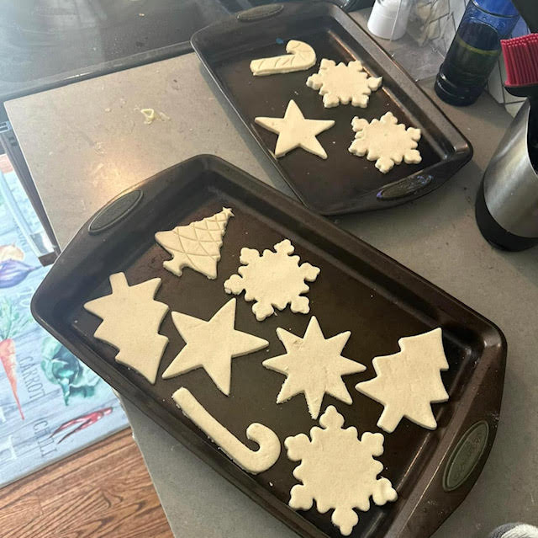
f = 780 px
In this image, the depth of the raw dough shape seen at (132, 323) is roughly 71.8 centimetres.
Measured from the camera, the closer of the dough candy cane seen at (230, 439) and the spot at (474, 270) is the dough candy cane seen at (230, 439).
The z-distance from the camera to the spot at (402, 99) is 89.3 centimetres.
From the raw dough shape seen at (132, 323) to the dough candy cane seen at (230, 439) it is 14.2 centimetres.
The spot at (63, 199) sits 80.4 centimetres from the camera.
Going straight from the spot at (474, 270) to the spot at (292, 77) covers 30.9 centimetres.
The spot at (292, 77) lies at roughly 90.7 centimetres from the camera.
